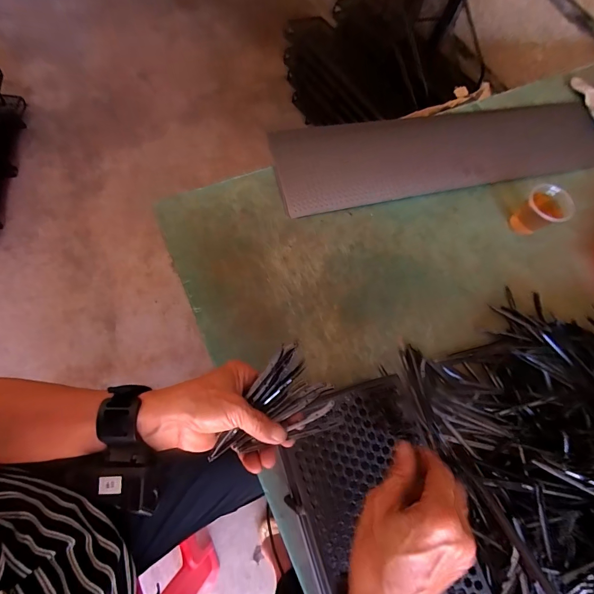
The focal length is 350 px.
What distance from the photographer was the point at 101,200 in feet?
3.67

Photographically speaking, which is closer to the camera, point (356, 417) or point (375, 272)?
point (356, 417)

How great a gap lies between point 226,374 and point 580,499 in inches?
15.05

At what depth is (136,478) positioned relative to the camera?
0.27 m

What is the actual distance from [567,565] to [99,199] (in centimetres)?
132.3

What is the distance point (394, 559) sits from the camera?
0.24 meters

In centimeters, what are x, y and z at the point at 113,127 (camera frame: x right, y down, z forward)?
(-63.5, -58.3, 116.4)

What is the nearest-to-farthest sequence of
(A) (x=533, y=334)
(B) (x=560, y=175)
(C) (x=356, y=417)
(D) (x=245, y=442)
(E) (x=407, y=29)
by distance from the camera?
(D) (x=245, y=442)
(C) (x=356, y=417)
(A) (x=533, y=334)
(B) (x=560, y=175)
(E) (x=407, y=29)

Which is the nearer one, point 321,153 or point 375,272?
point 375,272

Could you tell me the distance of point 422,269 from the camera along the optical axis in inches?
22.31

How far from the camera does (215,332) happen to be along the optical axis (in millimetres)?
475

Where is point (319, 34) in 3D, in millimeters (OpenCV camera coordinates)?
(72, -871, 1167)

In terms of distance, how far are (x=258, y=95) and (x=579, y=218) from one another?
122.8cm

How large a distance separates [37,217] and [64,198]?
4.03 inches

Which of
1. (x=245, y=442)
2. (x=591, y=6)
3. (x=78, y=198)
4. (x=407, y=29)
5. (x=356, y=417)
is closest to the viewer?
(x=245, y=442)

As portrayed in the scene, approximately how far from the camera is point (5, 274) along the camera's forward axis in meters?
0.99

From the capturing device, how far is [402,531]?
246 millimetres

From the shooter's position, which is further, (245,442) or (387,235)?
(387,235)

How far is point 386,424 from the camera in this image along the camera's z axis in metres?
0.38

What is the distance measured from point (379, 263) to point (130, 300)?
0.78 metres

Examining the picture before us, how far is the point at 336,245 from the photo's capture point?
55.1 cm

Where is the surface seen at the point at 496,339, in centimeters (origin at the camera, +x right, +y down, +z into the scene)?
(27.7, 6.0, 52.2)

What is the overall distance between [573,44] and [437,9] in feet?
1.54
